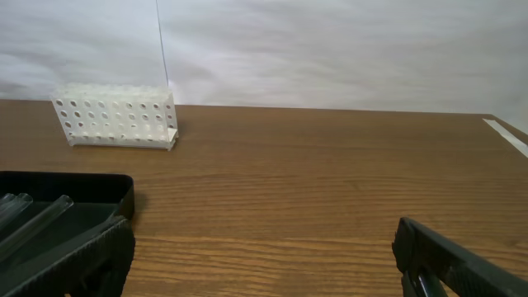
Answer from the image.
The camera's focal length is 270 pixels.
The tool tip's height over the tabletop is 17.2 centimeters.
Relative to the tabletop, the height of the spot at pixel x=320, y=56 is 12.1 centimeters.
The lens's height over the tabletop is 24.9 centimeters.
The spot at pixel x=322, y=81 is 6.7 centimeters above the tabletop.
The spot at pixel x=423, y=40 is 16.4 centimeters above the tabletop.
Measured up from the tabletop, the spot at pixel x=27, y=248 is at 0.0 centimeters.
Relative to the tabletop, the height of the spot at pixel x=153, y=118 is 5.5 centimeters.
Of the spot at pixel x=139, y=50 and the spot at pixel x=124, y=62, the spot at pixel x=124, y=62 is lower.
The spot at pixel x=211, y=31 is 16.1 centimeters above the tabletop.
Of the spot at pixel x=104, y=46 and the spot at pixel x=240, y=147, the spot at pixel x=240, y=147 is lower.
